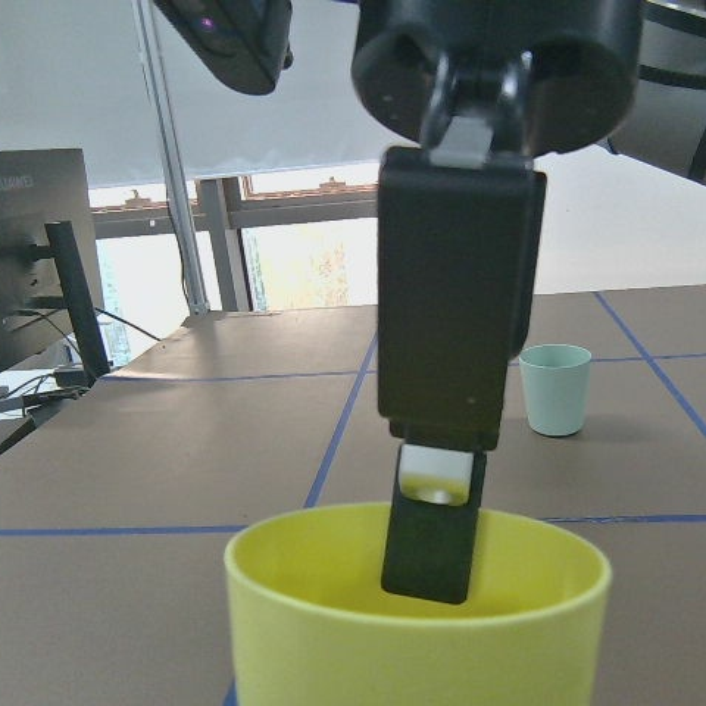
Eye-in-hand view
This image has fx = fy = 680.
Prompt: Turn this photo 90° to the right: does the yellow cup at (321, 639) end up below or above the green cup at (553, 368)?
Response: above

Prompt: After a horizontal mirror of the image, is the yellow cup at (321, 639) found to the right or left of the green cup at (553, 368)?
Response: right

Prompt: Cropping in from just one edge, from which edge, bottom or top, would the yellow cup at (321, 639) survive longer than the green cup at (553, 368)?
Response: top

